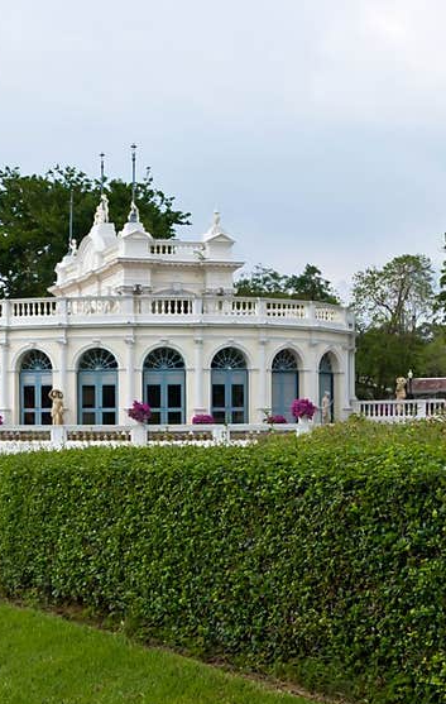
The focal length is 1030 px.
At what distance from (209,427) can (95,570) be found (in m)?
25.7

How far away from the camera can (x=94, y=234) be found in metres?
45.6

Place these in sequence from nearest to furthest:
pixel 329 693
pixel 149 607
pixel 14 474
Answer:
pixel 329 693
pixel 149 607
pixel 14 474

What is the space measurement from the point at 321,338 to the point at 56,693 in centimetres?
3442

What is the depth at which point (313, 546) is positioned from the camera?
5.87 metres

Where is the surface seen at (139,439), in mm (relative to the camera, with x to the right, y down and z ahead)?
(-2665, 2796, 32385)

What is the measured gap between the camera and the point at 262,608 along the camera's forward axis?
20.3ft

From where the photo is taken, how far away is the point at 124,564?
7.45 metres

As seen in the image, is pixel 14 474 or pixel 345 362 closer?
pixel 14 474

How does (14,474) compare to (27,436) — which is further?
(27,436)

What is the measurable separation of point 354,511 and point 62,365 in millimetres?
32878

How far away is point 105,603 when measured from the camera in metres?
7.74

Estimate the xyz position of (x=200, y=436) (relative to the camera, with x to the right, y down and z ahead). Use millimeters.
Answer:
(-746, 2732, 32642)

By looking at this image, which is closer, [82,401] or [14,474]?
[14,474]

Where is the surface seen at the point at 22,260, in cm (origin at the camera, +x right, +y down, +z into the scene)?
(-1051, -469, 5354)

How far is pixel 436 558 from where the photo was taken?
5.22 m

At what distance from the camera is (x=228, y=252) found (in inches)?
1721

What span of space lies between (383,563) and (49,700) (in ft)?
7.50

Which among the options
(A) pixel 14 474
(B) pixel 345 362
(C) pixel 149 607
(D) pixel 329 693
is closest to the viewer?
(D) pixel 329 693

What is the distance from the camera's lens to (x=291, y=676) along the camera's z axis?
5.90m

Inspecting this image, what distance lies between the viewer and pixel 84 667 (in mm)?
6579

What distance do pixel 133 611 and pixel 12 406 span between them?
3167 cm

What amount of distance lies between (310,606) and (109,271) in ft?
122
